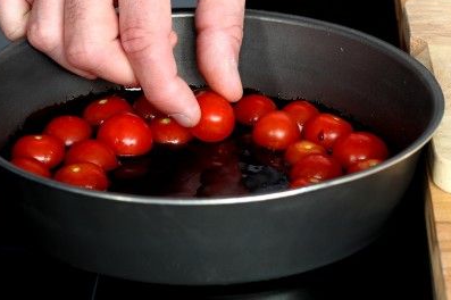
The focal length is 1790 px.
How far does the camera sit from the red cherry tomato at column 359, row 148, in metres? Tell me briefly.
Looks like 0.895 m.

Tell me the actual length of the red cherry tomato at column 359, row 148. Use metres. Tell me briefly.
Roughly 0.027 m.

